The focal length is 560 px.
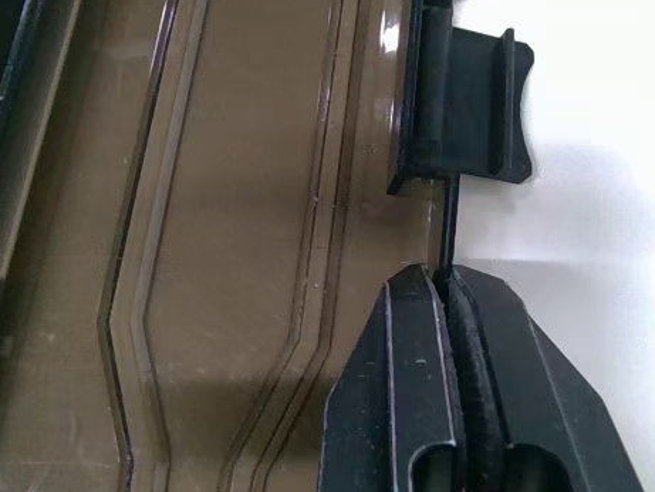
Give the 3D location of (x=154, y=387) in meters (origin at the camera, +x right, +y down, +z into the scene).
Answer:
(-0.028, 0.023, 0.093)

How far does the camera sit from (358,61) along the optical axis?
11.7cm

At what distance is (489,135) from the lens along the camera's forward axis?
0.107m

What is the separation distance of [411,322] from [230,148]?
0.174 ft

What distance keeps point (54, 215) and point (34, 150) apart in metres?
0.013

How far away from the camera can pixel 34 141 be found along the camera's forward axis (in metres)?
0.105

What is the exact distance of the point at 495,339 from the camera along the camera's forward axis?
0.228 feet

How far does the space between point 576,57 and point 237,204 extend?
85 mm

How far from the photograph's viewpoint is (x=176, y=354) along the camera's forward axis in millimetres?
95

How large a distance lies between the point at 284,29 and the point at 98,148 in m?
0.044

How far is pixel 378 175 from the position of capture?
109mm

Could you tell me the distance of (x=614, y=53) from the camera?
0.421ft

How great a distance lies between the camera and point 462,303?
0.262 feet

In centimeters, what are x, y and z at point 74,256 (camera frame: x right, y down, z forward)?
(-4.4, 0.2, 10.0)

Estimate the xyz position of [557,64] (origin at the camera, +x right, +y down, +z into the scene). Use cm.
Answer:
(5.3, -4.2, 12.6)

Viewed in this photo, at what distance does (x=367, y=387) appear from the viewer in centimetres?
6.6

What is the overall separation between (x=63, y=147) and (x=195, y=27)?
0.114 feet

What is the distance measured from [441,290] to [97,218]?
0.203 feet
